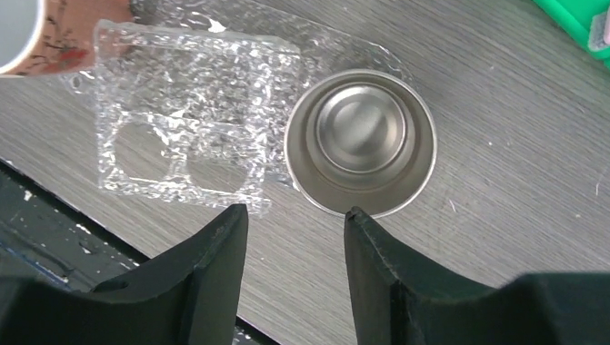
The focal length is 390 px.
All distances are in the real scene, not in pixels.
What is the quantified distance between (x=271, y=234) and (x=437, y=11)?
201 mm

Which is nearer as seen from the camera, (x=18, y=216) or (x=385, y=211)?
(x=385, y=211)

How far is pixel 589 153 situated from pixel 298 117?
20.5 centimetres

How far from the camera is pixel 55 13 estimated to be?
0.188 meters

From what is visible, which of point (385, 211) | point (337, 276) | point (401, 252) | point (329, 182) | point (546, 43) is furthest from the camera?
point (337, 276)

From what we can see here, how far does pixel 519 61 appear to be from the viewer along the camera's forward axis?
0.851 ft

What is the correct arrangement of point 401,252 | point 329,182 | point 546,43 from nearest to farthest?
point 401,252 → point 329,182 → point 546,43

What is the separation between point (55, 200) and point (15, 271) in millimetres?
82

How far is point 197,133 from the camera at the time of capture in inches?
8.44

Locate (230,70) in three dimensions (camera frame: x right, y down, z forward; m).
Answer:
(-0.039, -0.053, 0.202)

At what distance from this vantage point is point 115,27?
0.210 m

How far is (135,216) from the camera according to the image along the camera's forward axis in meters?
0.327

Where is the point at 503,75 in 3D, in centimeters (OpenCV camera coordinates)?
(13.3, -6.5, 26.3)

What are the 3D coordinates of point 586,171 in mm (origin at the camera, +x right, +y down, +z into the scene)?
(192, -1, 267)

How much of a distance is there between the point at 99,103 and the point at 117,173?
0.135 ft

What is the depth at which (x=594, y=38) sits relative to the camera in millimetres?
209

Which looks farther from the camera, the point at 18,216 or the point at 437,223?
the point at 18,216

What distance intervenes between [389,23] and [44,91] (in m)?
0.278

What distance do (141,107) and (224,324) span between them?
0.152 metres

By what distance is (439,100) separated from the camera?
0.272 metres

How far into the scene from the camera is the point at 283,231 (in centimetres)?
31.0

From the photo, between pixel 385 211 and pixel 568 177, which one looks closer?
pixel 385 211

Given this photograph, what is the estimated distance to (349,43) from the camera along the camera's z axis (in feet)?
0.892
